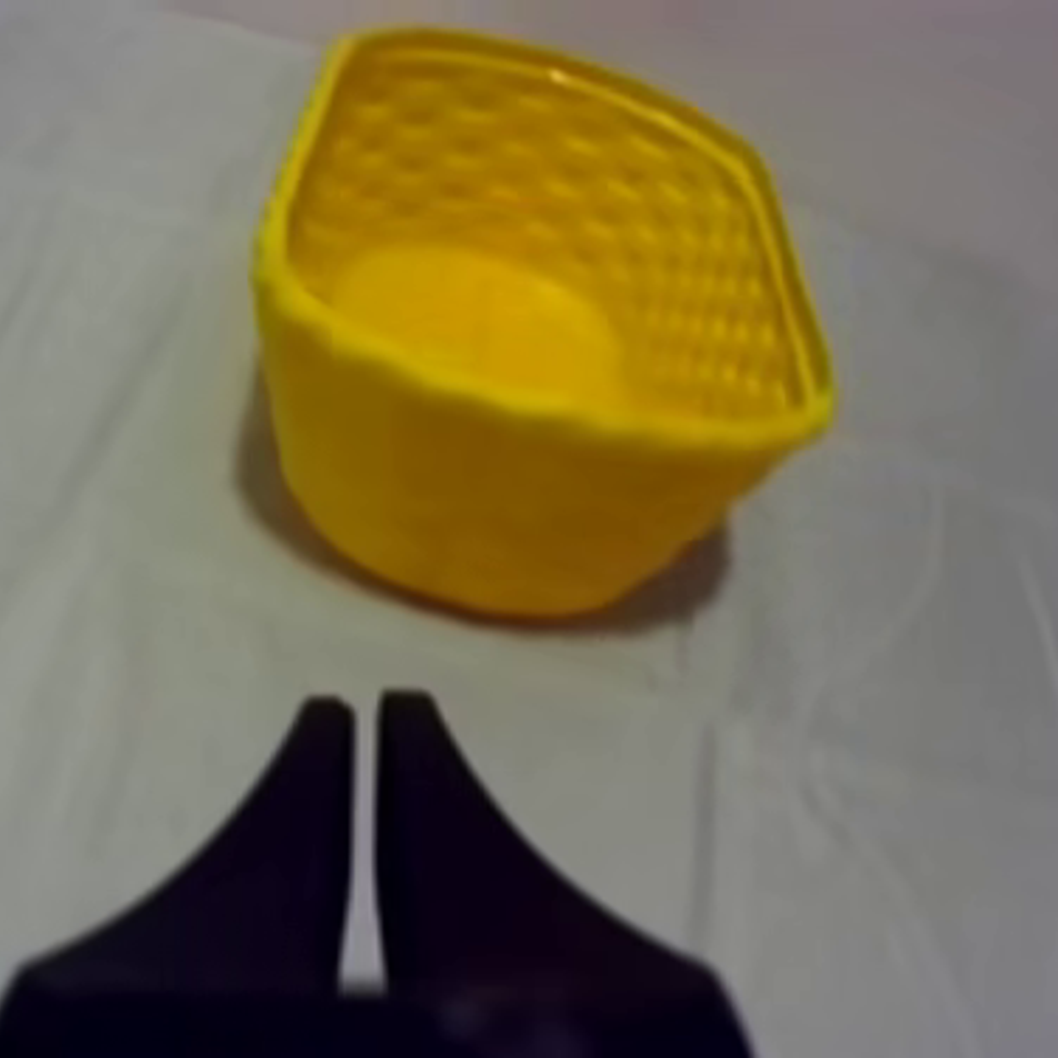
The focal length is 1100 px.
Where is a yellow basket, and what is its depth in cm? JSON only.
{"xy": [558, 429], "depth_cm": 28.1}
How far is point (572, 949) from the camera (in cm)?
7.7
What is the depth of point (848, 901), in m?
0.329
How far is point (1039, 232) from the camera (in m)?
0.602
